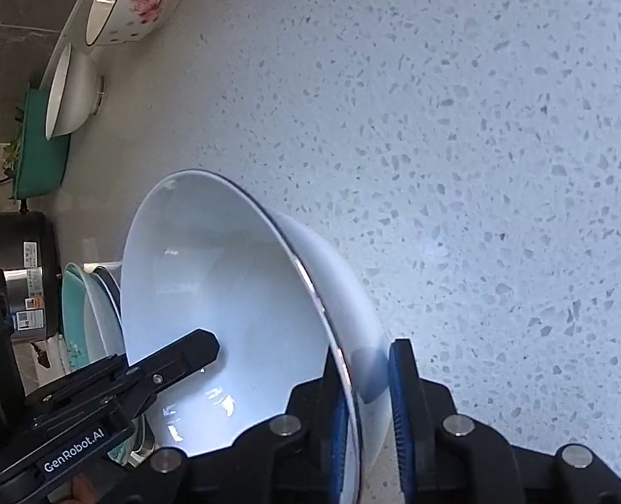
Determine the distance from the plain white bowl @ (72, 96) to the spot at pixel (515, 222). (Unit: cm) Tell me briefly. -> It comes to 43.4 centimetres.
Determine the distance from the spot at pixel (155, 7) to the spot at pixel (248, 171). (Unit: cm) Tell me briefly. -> It comes to 18.5 centimetres.
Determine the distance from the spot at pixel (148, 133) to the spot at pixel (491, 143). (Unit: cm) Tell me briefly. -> It comes to 27.7 centimetres.
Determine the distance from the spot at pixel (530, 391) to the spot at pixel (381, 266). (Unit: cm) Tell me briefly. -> It comes to 7.6 centimetres.
